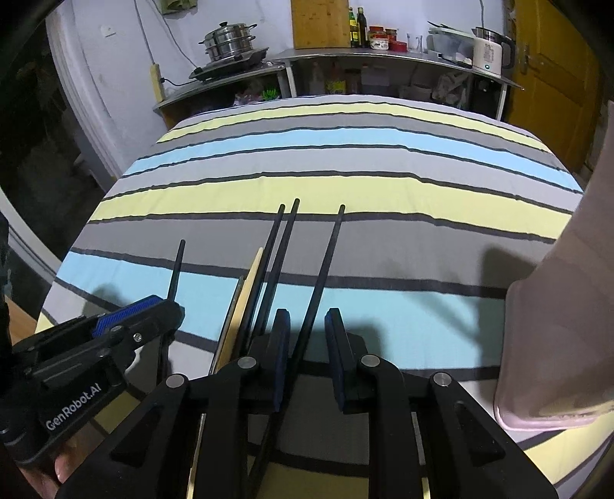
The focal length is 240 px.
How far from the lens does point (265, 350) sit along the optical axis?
0.291ft

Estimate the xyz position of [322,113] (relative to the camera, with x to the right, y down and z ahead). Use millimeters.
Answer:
(24, -204, 290)

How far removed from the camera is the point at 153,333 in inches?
4.33

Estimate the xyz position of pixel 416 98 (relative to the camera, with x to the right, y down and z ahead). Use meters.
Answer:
(0.616, -0.886, 0.985)

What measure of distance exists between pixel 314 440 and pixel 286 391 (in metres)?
0.030

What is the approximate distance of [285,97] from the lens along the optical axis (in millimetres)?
874

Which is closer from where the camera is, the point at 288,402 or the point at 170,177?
the point at 288,402

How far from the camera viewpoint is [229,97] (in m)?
0.994

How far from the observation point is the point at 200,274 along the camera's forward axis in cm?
15.7

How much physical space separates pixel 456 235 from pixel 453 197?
0.042 m

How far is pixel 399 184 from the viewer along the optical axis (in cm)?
17.8

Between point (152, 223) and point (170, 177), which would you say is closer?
point (152, 223)

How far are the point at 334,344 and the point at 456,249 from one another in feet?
0.356

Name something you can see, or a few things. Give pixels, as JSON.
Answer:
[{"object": "steamer pot", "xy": [228, 42]}, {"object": "kettle", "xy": [489, 56]}, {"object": "pink plastic holder", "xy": [557, 326]}]

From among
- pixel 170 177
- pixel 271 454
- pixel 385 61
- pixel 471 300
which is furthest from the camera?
pixel 385 61

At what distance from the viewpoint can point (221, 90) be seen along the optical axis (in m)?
0.959

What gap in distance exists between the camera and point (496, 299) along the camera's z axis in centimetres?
11.1

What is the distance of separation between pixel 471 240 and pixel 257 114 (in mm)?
349
